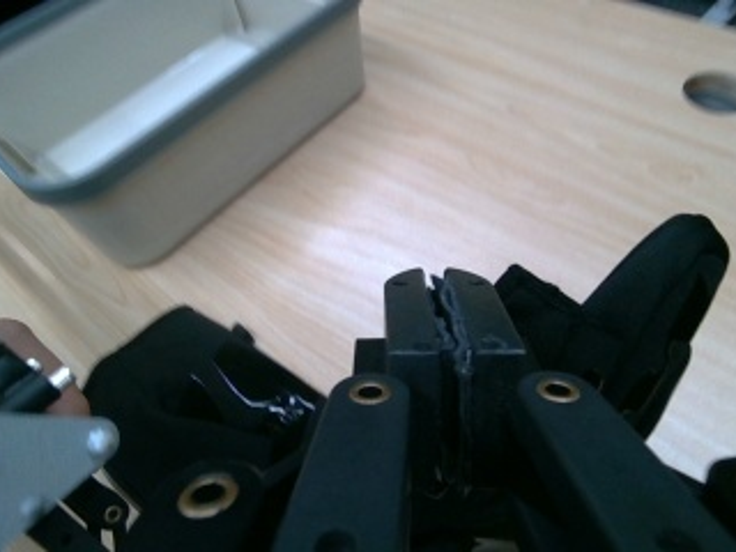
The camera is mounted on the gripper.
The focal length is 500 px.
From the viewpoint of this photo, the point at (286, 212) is 35.6 centimetres away.
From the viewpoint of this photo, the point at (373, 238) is 33.4 centimetres away.
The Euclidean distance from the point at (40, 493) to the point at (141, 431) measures 11.3 centimetres.
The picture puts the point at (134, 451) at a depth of 25.6 centimetres.
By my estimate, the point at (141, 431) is 25.9 centimetres from the camera.
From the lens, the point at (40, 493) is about 14.9 centimetres away.
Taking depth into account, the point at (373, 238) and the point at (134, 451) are 18.3 centimetres apart.
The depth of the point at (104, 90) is 43.0 centimetres.
